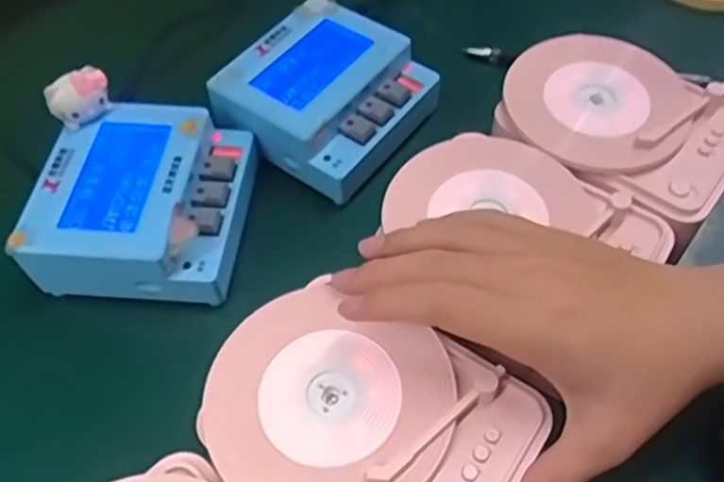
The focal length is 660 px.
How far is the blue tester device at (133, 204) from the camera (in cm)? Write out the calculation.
Endpoints: (23, 206), (248, 206)
True size ≈ 12.2 cm
Size in pixels = 248 - 23 = 225 px
Distance = focal length · true size / size in pixels = 660 · 12.2 / 225 = 35.8 cm
